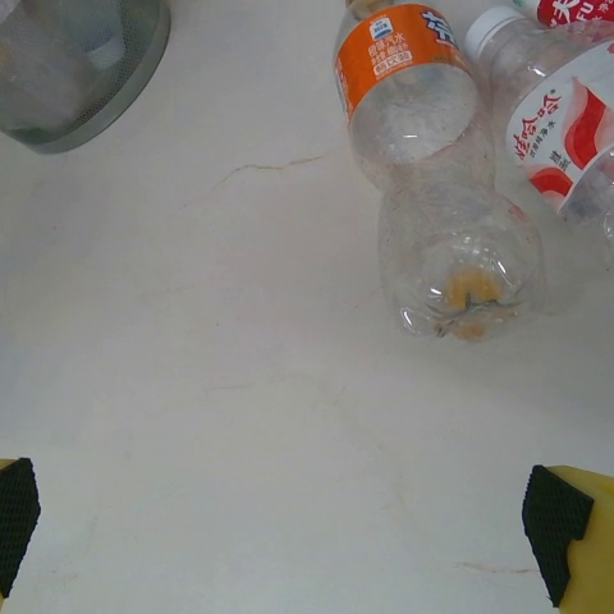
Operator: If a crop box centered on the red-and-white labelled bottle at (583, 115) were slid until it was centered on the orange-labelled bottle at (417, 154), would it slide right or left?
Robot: left
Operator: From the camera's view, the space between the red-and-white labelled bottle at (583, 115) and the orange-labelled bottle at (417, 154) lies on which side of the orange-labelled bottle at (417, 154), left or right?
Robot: right
